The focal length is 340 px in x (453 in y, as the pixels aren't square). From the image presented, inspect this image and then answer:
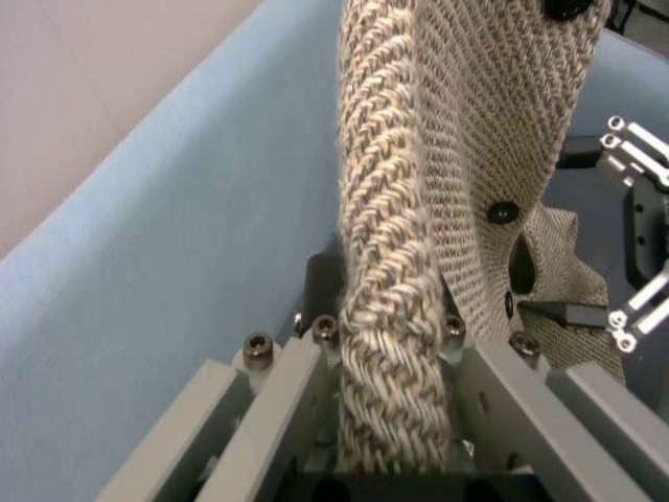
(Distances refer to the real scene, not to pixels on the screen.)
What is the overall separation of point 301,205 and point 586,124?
1.871 ft

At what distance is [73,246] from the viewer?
41.8 centimetres

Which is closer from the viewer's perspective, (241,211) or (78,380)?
(78,380)

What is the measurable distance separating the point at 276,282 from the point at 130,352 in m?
0.296

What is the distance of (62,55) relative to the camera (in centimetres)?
46.6

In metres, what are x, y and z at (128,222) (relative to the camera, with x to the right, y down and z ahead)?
(-0.274, -0.031, 0.454)

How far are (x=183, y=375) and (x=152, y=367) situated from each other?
6.0 centimetres

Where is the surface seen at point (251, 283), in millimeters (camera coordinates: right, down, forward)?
(-153, 44, 652)

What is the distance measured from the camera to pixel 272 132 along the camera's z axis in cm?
62.5

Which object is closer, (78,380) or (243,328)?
(78,380)

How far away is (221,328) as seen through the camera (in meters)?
0.610

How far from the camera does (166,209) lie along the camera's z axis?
0.491 metres

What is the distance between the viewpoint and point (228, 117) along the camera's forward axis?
559mm

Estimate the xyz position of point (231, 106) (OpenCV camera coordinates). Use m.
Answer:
(-0.166, -0.184, 0.563)

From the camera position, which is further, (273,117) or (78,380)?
(273,117)

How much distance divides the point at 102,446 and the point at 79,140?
338mm

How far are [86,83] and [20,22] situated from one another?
83 millimetres

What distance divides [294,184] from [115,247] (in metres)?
0.341

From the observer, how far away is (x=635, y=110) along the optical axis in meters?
0.582

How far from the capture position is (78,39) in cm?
47.8

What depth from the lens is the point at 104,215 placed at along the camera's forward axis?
1.446 feet
